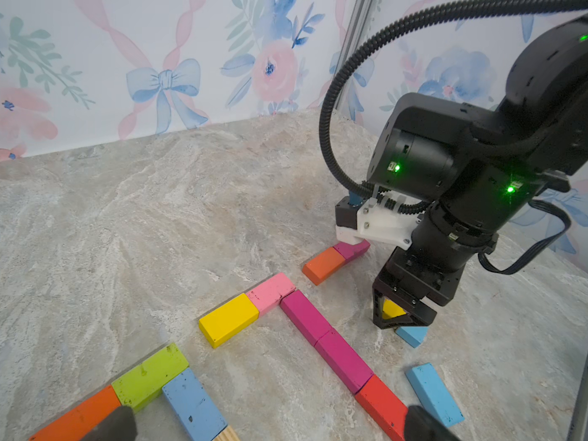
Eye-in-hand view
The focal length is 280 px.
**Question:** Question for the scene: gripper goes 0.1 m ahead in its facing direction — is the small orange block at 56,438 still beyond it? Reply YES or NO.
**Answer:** NO

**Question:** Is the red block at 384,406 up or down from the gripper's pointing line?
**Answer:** down

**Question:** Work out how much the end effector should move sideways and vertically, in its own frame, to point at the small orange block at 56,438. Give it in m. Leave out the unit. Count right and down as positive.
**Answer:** (-0.163, 0.125)

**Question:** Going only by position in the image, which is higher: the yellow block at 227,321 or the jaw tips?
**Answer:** the yellow block at 227,321

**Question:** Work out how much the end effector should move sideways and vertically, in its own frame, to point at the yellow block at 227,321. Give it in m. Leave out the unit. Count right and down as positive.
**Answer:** (-0.047, 0.108)

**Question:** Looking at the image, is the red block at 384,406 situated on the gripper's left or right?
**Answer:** right

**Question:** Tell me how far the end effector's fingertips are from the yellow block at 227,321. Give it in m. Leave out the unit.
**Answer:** 0.215

